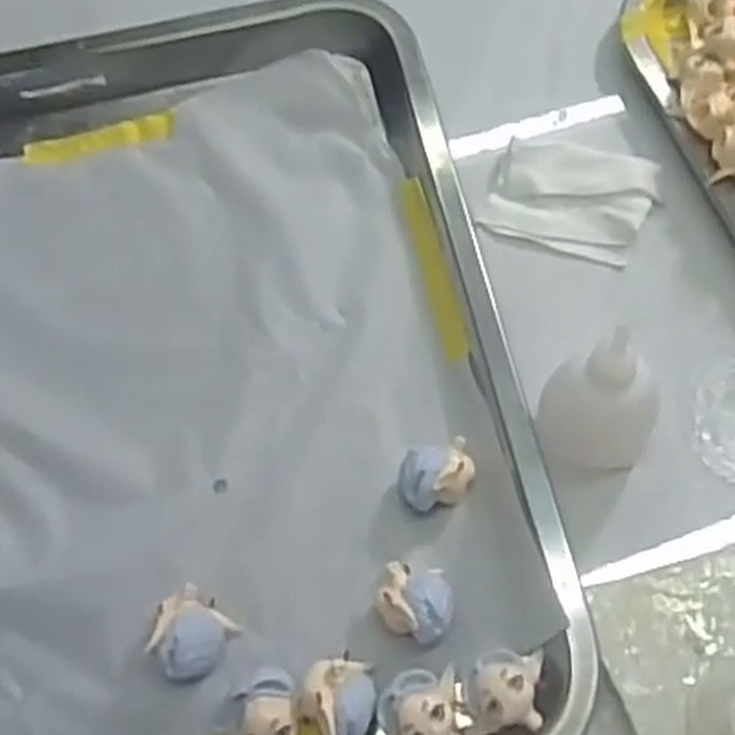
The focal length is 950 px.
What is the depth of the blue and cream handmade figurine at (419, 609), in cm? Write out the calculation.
Endpoints: (422, 565), (422, 647)
Physical span ≈ 2.9 cm
Apparent span = 647 - 565 = 82 px
Distance = focal length * physical span / apparent span = 950 * 2.9 / 82 = 33.6 cm
